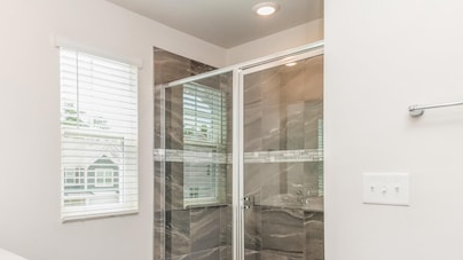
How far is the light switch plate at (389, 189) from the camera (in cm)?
138.8
